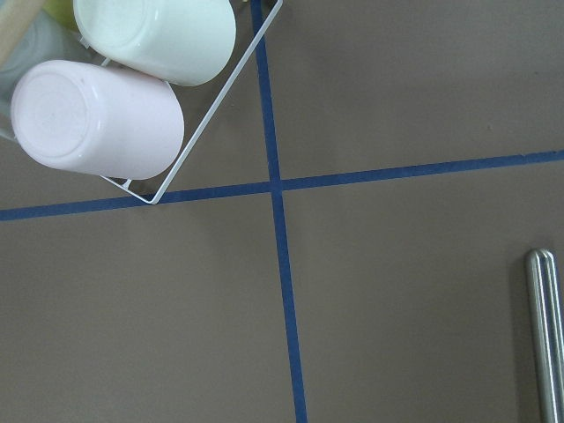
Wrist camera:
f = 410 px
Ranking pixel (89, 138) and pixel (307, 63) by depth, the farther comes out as pixel (307, 63).
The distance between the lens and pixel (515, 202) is 15.0 in.
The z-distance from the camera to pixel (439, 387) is 14.7 in.
